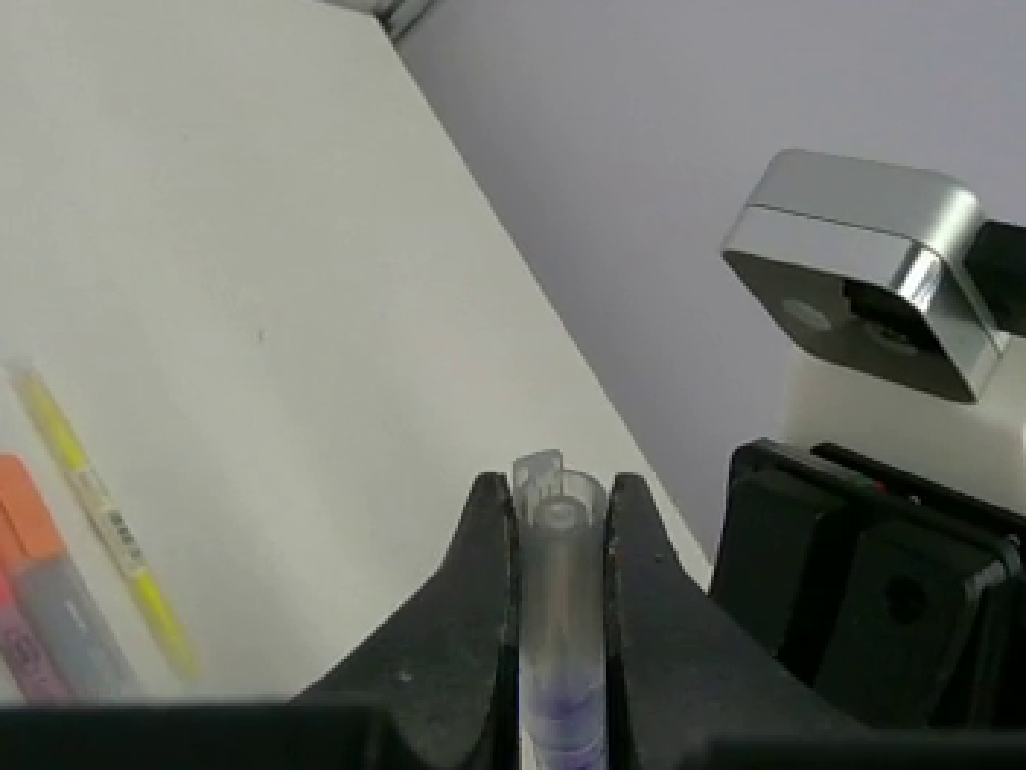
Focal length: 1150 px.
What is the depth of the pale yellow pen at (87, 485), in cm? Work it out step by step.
Physical size ~ 14.4 cm
Edge pixels: (19, 365), (196, 677)
Apparent size = sqrt((196 - 19)**2 + (677 - 365)**2) = 359 px
Depth = focal length * physical size / apparent size = 1150 * 14.4 / 359 = 46.1 cm
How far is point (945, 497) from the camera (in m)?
0.206
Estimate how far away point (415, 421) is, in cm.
62.9
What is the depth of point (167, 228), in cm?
56.8
